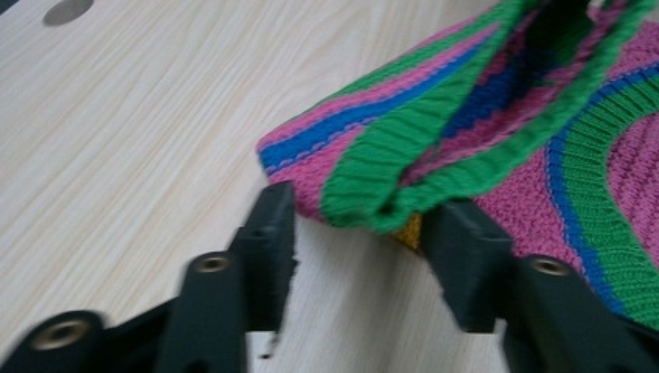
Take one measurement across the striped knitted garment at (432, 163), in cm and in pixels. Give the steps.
True size ≈ 13.9 cm
Opposite edges: (263, 163), (648, 163)
Apparent size = 648 - 263 = 385 px
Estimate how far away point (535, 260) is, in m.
0.069
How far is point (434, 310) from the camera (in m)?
0.127
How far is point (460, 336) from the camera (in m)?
0.121
